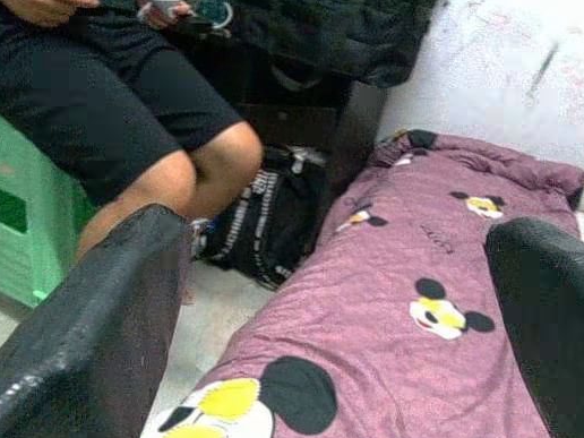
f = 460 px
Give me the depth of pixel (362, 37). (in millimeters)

989 mm

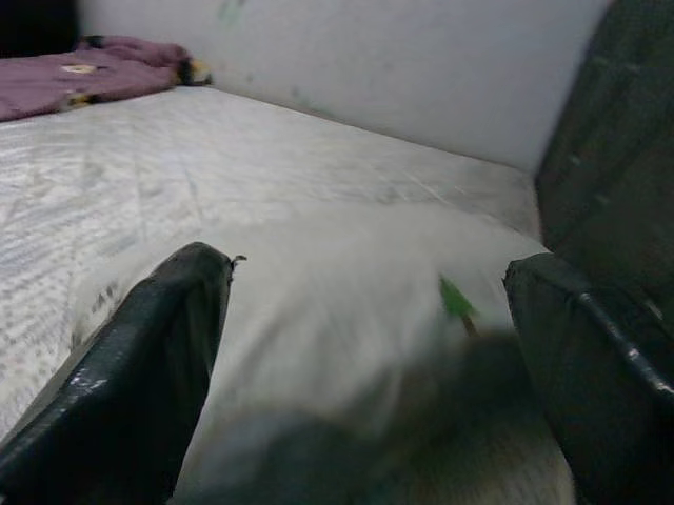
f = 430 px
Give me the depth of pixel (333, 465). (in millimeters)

287 mm

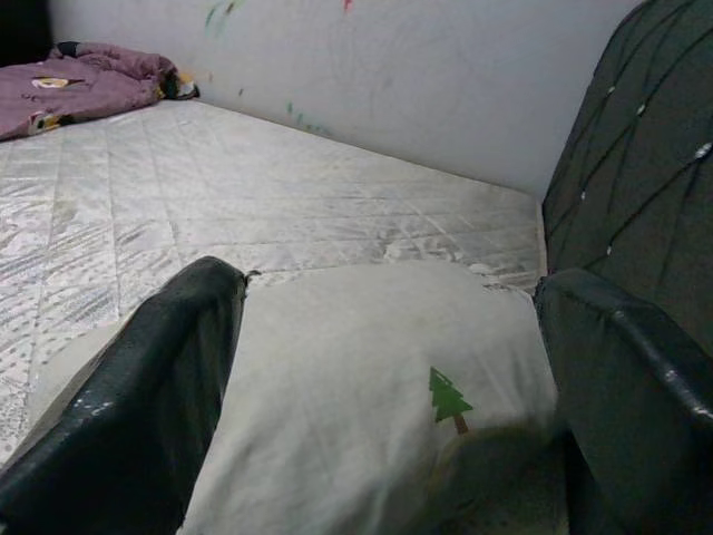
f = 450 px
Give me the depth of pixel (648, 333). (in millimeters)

69 mm

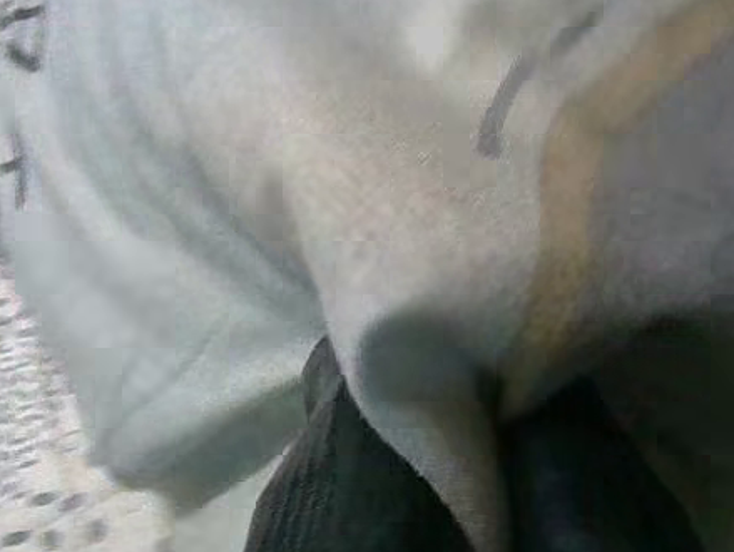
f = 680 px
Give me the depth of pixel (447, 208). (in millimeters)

60 mm

